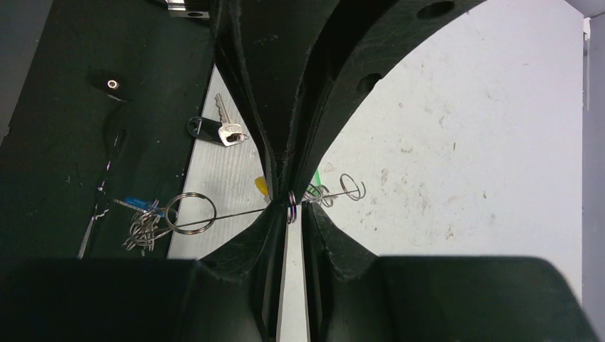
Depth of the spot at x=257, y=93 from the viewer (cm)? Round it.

9

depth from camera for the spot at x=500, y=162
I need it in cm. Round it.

49

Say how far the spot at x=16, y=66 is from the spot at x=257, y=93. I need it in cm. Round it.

26

